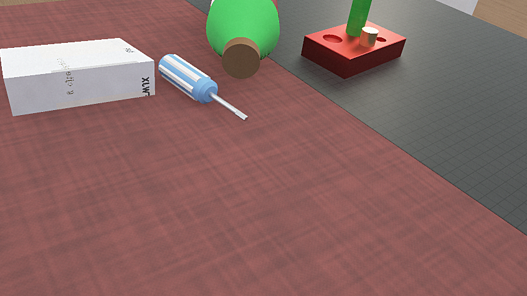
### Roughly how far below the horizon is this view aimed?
37°

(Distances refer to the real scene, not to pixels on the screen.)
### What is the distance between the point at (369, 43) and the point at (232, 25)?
5.6 inches

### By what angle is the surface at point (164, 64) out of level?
52°

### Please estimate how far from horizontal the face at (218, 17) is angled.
59°

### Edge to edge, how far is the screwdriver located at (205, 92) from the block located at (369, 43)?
4.8 inches

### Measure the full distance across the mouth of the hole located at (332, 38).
0.8 inches

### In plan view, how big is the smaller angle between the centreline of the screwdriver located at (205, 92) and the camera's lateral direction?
46°

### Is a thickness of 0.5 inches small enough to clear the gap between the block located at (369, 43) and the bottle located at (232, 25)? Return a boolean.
True

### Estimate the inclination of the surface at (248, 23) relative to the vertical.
62°

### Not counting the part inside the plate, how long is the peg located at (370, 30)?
0.6 inches

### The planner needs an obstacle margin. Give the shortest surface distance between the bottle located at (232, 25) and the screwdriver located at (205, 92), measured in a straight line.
0.5 inches

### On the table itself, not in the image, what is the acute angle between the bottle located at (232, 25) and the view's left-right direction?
89°

